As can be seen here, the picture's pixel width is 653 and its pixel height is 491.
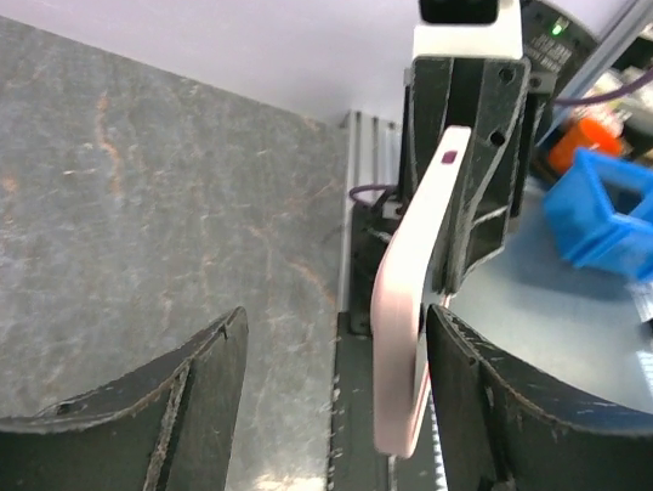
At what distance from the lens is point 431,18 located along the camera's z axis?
0.856 feet

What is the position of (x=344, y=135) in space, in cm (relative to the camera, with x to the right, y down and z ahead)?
(2.8, -17.0, 74.1)

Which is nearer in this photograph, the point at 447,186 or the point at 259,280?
the point at 447,186

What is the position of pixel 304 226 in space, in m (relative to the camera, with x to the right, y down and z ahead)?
(-0.028, -0.024, 0.605)

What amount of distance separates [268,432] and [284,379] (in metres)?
0.054

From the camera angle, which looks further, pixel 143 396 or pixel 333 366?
pixel 333 366

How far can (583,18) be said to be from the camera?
63.6 cm

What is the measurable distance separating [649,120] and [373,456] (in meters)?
1.234

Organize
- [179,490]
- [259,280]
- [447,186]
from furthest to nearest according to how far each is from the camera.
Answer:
1. [259,280]
2. [447,186]
3. [179,490]

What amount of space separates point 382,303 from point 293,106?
701mm

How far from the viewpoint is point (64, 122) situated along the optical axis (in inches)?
22.66

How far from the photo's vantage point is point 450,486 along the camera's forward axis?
0.369 feet

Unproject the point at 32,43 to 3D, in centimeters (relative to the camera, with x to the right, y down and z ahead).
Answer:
(-38.5, -26.5, 63.4)

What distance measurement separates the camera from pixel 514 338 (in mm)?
608

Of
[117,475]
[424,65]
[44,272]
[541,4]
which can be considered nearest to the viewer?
[117,475]

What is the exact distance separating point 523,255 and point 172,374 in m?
0.704

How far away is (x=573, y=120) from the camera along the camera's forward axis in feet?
2.683

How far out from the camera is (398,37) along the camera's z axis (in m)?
0.685

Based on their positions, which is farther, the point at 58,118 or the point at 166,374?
the point at 58,118

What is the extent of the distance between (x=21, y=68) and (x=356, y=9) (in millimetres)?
436

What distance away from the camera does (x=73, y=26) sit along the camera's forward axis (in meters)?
0.674

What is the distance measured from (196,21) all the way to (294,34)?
0.138 meters

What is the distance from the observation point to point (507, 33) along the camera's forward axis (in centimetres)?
24.9
